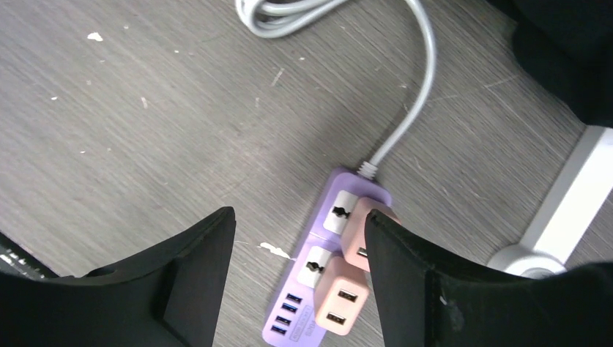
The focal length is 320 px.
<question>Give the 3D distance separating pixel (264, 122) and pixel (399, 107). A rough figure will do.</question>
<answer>11 cm.</answer>
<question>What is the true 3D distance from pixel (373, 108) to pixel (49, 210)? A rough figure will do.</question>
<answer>30 cm.</answer>
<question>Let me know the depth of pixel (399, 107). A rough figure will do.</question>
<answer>27 cm.</answer>
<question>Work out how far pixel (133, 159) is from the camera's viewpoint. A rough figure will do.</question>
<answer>27 cm.</answer>
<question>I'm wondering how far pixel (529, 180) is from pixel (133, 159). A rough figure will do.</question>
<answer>34 cm.</answer>
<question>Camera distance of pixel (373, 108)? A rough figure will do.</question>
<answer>27 cm.</answer>
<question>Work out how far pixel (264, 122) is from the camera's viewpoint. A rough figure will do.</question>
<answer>27 cm.</answer>
